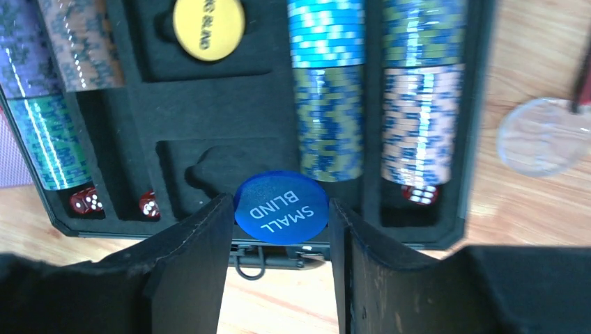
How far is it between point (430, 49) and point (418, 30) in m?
0.011

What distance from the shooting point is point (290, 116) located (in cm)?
18.7

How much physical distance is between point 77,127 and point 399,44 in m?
0.225

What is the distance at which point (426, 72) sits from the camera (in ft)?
0.498

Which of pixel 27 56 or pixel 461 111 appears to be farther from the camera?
pixel 27 56

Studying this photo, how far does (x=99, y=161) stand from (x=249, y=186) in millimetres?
155

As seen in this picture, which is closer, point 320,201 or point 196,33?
point 320,201

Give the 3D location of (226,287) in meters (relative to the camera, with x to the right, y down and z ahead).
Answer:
(-0.071, 0.132, 0.322)

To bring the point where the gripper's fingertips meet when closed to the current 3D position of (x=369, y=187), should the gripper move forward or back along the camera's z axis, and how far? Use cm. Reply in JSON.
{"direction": "forward", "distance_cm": 4.7}

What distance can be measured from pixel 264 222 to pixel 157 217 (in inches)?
5.18

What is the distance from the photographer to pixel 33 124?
0.204 m

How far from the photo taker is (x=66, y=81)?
0.186 metres

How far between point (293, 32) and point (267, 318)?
0.969 feet

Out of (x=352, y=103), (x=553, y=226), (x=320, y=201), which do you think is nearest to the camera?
(x=320, y=201)

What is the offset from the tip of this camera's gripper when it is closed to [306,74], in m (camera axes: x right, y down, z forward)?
(0.014, -0.067, 0.014)

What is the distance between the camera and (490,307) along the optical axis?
3.0 centimetres

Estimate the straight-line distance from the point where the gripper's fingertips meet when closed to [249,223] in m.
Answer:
0.020

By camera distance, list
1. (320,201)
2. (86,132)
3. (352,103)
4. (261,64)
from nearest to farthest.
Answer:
(320,201) < (352,103) < (261,64) < (86,132)

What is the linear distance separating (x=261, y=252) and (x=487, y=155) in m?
0.200

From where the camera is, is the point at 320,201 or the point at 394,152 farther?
the point at 394,152

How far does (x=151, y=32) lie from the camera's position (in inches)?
7.67

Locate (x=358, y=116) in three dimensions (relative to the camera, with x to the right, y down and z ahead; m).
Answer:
(0.038, -0.028, 0.172)

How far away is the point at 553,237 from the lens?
0.798 ft

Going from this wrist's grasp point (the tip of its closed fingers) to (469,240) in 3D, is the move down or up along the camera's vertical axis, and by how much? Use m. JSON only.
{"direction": "down", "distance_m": 0.047}

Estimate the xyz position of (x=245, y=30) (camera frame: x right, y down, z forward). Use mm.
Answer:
(-30, -86, 190)

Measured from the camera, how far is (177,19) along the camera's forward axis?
19.5 cm

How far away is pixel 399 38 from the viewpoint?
5.99 inches
